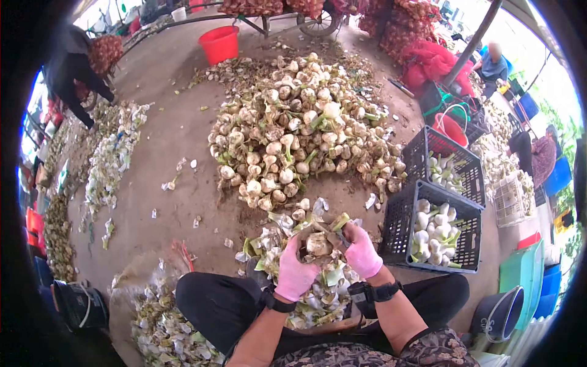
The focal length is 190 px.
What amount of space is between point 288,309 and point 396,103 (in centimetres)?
124.1

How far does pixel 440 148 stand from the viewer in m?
0.756

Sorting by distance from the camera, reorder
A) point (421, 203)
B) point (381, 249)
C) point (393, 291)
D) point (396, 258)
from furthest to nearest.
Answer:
point (381, 249)
point (421, 203)
point (396, 258)
point (393, 291)

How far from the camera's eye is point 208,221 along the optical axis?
703 millimetres

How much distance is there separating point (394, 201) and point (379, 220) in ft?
0.341

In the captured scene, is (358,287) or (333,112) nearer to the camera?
(358,287)

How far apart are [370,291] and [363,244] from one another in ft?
0.342

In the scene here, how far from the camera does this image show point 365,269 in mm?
303

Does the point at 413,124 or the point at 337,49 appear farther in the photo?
the point at 337,49

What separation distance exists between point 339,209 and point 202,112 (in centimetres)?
90.8

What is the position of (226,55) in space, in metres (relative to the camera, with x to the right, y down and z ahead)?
(-0.562, -0.899, 1.045)

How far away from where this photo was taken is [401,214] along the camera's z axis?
65.1 cm

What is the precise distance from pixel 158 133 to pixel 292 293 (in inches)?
44.83

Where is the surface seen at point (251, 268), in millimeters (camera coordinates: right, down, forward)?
(-193, 318, 610)

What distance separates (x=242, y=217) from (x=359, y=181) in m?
0.528

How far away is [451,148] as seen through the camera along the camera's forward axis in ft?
2.384

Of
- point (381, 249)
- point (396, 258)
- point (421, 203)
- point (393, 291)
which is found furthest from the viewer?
point (381, 249)

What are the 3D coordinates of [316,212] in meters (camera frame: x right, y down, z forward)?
(0.050, 0.126, 0.740)

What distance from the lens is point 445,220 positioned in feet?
1.834

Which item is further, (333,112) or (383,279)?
(333,112)

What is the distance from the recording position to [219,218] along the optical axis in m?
0.714

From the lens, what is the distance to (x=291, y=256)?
0.328 metres

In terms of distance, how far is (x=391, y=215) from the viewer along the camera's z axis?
2.363 ft
